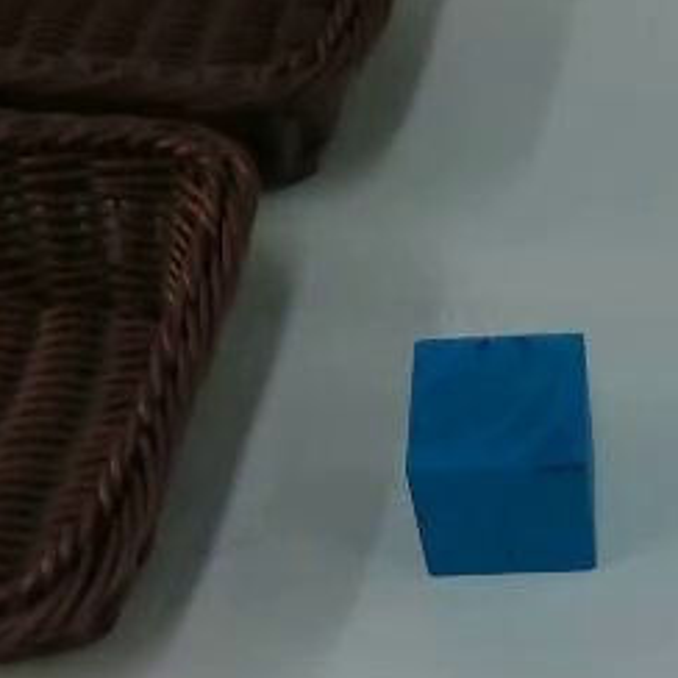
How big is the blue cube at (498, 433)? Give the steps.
Real span ≈ 6.6 cm
Endpoints: (495, 337), (503, 570)
Span in the image = sqrt((503 - 495)^2 + (570 - 337)^2) = 233 px
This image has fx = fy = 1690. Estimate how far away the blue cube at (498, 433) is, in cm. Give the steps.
Distance from the camera = focal length * real span / span in the image = 1690 * 6.6 / 233 = 47.9 cm
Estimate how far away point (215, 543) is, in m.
0.50
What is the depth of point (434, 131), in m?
0.61
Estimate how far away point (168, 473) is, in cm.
45.1
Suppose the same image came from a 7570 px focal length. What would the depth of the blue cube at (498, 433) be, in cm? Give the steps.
Distance from the camera = focal length * real span / span in the image = 7570 * 6.6 / 233 = 214.4 cm
